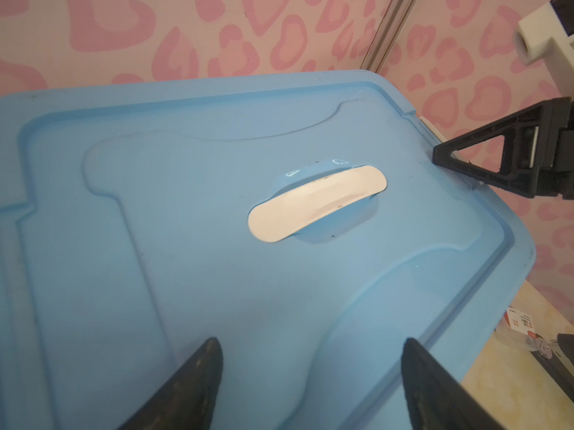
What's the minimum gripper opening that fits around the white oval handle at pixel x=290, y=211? It measures about 2.4 cm.
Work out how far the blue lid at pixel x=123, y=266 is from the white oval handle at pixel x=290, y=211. Straight line: 8.3 cm.
